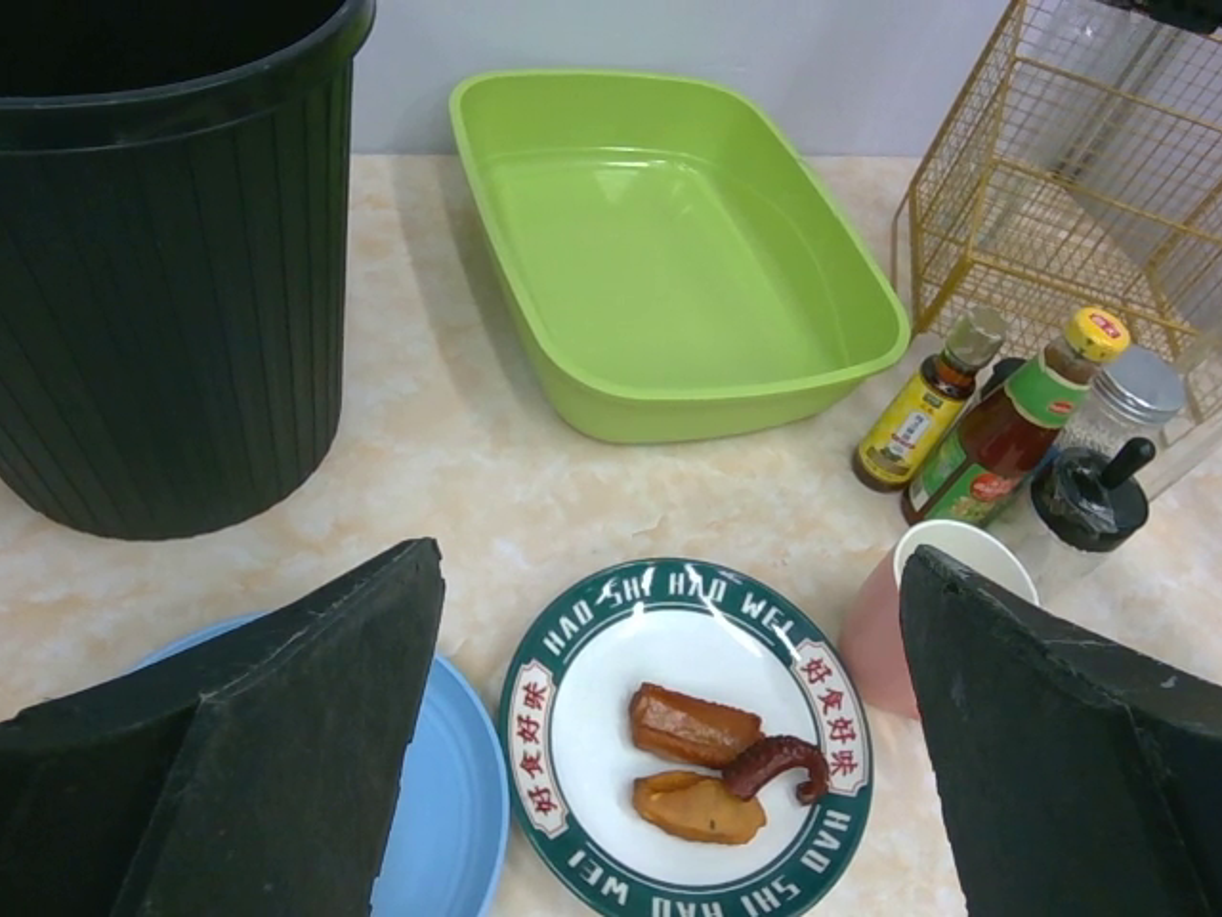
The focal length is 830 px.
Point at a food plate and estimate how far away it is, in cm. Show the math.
Pixel: (678, 585)
Endpoints: (501, 737), (871, 737)
Size in the image = 871 − 501 = 370 px
Actual size ≈ 19.9 cm
Depth = focal length × actual size ÷ size in the image = 830 × 19.9 ÷ 370 = 44.6 cm
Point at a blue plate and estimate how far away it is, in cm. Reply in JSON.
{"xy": [461, 803], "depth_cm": 38.6}
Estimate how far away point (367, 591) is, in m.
0.12
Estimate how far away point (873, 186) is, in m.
0.84
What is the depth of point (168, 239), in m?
0.29
